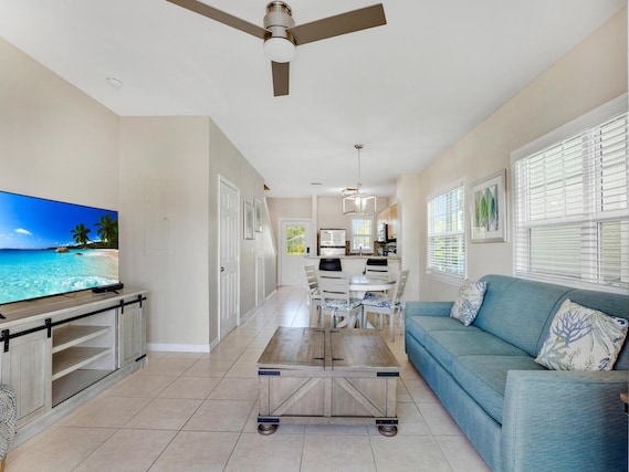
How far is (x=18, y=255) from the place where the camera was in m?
2.12

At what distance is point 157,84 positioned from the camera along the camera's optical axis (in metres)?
2.83

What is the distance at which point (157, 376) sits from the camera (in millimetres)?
2938

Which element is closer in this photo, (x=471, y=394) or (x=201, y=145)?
(x=471, y=394)

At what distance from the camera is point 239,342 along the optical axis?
3931 millimetres

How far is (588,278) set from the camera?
221 cm

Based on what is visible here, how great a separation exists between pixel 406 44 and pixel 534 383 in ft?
7.29

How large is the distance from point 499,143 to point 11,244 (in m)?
4.24

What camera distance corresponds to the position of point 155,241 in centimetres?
358

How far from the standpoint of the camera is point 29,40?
7.39 ft

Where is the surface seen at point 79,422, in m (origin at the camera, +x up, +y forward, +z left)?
(-1.28, 2.18, 1.62)

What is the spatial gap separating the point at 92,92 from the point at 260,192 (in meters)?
3.59

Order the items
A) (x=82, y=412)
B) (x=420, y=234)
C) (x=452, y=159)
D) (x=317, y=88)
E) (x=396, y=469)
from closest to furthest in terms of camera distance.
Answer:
(x=396, y=469)
(x=82, y=412)
(x=317, y=88)
(x=452, y=159)
(x=420, y=234)

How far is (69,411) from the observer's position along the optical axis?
2.28m

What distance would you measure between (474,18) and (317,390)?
2575 millimetres

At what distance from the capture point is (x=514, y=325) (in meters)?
2.33

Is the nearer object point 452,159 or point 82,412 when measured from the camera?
point 82,412

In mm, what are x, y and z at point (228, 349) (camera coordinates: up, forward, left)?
(-1316, 3647, 994)

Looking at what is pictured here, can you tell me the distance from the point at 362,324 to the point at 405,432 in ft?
7.18

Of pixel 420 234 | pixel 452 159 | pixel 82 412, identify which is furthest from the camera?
pixel 420 234

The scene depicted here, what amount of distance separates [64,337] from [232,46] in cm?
254

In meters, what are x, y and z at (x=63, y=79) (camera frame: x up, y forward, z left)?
(1.36, 2.75, 2.17)

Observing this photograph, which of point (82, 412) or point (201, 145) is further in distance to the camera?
point (201, 145)
